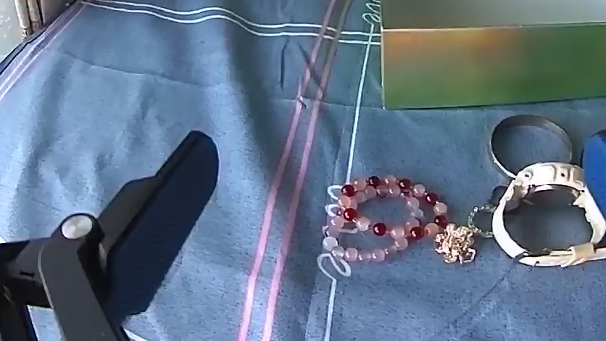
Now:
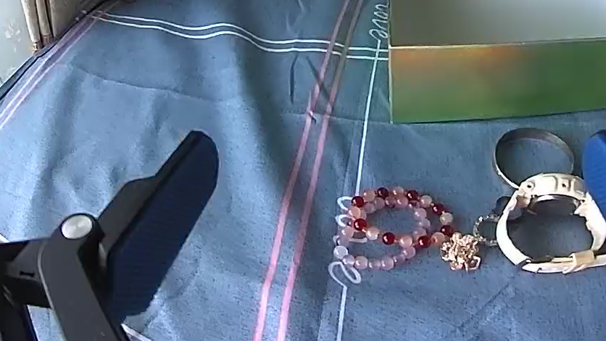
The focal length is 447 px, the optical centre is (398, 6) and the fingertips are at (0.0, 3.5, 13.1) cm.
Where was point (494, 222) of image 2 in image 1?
[489, 213]
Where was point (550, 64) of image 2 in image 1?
[548, 50]
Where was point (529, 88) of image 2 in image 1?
[526, 73]
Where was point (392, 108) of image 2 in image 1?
[384, 93]
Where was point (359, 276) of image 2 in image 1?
[349, 269]
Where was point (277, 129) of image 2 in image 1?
[266, 115]
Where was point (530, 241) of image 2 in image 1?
[527, 233]
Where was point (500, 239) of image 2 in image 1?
[496, 231]
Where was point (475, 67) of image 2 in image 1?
[469, 51]
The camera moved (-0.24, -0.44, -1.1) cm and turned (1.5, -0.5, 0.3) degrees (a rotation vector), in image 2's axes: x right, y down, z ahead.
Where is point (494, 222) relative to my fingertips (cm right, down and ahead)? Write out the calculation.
Same point in image 1: (489, 213)
Lens distortion: too large to triangulate
Depth ≈ 25.6 cm
Right of the camera ≈ 6.1 cm
Down from the camera ≈ 13.8 cm
From the fingertips = (right, down, depth) - fingertips = (6.1, 13.8, 25.6) - (0.0, 3.5, 13.1) = (6.1, 10.3, 12.5) cm
Between the fingers? no
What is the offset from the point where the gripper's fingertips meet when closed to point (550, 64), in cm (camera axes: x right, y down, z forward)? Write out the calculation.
Same point in image 1: (548, 50)
Lens distortion: small
With the camera's turn undone = (548, 50) rotated by (-1.5, 0.5, -0.3) degrees = (553, 61)
Shift in x = 553 - 550 = 3 px, too small to triangulate
Depth ≈ 31.0 cm
Right of the camera ≈ 11.1 cm
Down from the camera ≈ 4.2 cm
From the fingertips = (right, down, depth) - fingertips = (11.1, 4.2, 31.0) - (0.0, 3.5, 13.1) = (11.1, 0.7, 17.9) cm
Between the fingers? no
